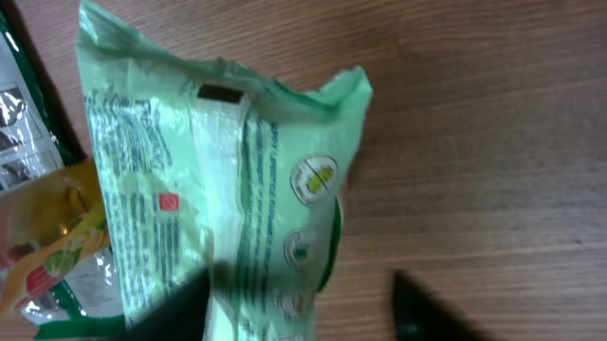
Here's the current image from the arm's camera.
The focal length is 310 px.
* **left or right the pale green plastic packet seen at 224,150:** Left.
